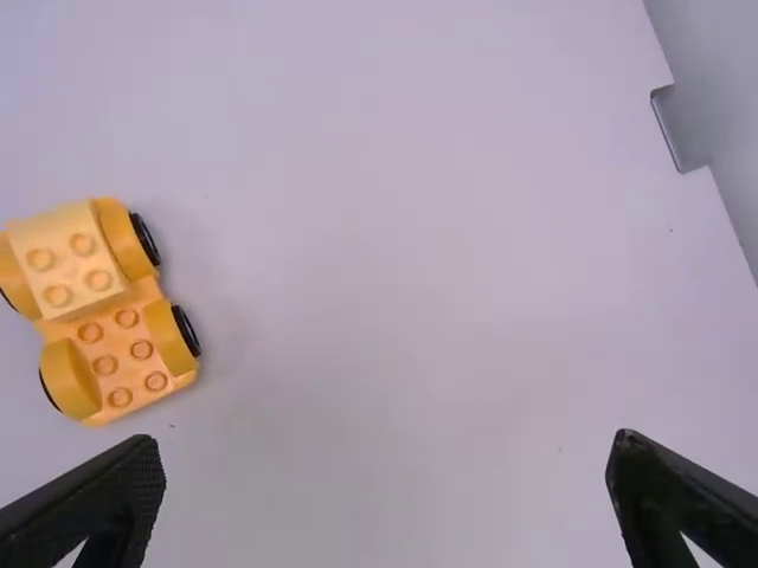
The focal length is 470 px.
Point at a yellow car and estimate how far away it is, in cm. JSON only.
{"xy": [79, 263], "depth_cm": 19.0}
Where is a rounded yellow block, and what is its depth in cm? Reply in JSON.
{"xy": [66, 375], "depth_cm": 18.8}
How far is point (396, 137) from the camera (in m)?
0.277
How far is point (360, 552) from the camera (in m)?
0.243
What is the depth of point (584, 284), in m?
0.301
